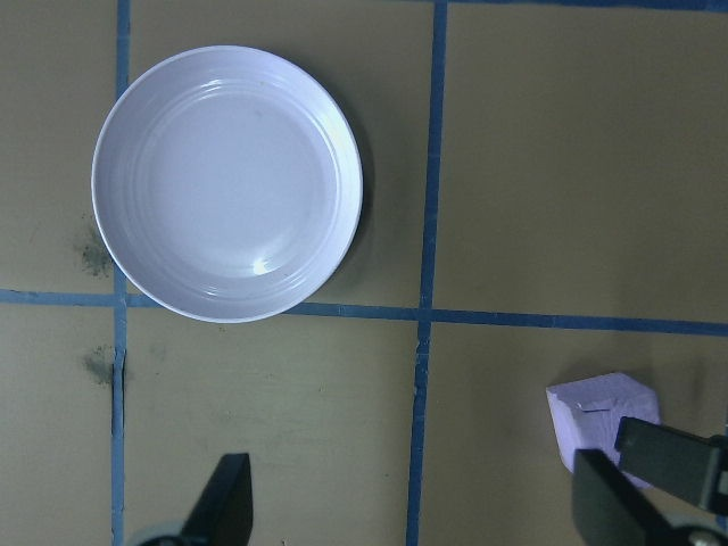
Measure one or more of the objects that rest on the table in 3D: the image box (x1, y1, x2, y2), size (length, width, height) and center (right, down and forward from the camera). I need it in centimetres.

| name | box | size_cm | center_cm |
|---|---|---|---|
| white plate | [92, 47, 362, 322] | [19.4, 19.4, 2.4] | [-10.1, -6.4, 39.7] |

